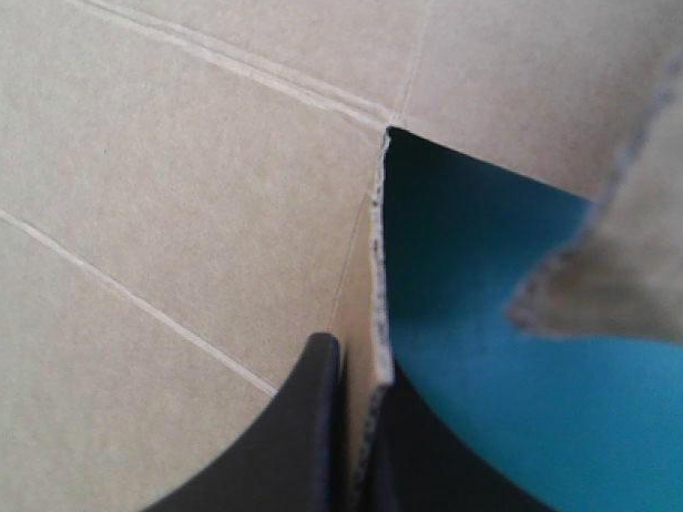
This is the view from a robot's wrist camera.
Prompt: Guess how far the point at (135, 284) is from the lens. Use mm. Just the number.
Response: 249

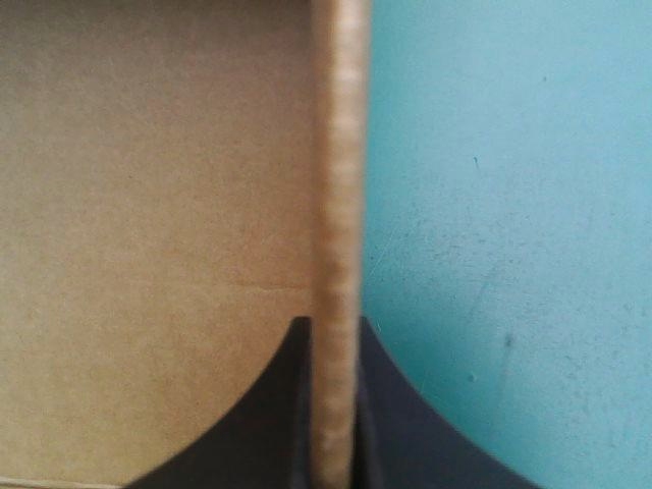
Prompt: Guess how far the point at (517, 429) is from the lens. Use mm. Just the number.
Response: 348

